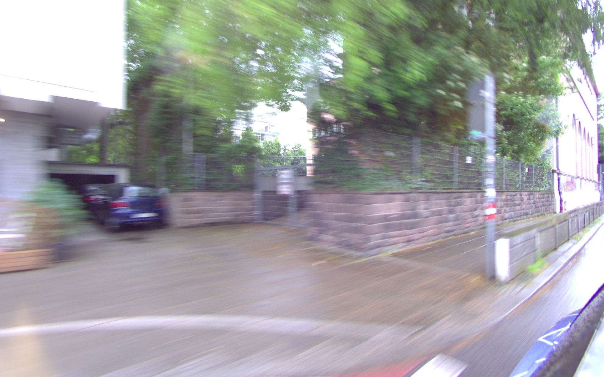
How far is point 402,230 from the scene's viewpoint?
734 centimetres

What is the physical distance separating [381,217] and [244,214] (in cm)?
638

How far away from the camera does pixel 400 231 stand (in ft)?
24.0

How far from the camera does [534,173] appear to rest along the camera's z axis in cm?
1611

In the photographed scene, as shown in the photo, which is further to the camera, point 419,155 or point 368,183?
point 419,155

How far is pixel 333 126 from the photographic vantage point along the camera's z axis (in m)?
8.16

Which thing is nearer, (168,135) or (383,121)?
(383,121)

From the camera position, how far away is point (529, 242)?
18.6ft

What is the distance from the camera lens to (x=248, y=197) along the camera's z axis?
39.4ft

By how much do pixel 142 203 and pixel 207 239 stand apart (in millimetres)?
2856

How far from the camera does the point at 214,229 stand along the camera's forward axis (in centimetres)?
1029

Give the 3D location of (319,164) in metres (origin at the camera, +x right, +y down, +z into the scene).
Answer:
(0.53, -0.49, 7.70)

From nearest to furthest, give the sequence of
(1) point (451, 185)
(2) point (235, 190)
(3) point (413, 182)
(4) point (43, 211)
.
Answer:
(4) point (43, 211) → (3) point (413, 182) → (1) point (451, 185) → (2) point (235, 190)

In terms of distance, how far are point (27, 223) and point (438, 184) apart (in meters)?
9.10

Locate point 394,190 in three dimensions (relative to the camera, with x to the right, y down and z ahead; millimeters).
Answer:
(2207, 117, 7099)

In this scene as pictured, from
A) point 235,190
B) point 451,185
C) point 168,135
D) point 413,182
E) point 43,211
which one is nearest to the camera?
point 43,211

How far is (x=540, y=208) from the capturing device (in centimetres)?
1639

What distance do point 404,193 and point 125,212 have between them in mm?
8107

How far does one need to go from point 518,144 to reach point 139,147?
59.6 ft

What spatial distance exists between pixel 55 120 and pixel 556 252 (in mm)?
14136

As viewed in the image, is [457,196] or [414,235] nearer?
[414,235]

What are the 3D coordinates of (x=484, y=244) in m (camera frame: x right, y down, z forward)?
(4.85, 1.49, 8.12)

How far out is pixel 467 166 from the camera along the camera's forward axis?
1031cm
